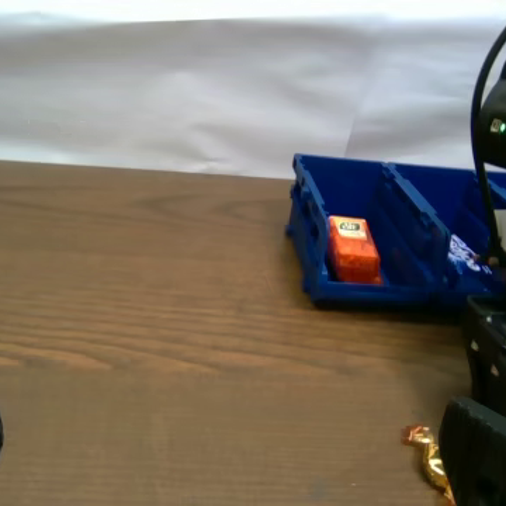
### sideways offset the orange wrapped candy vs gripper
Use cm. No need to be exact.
Just about 11 centimeters to the right.

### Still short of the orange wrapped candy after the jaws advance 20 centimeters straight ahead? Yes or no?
Yes.

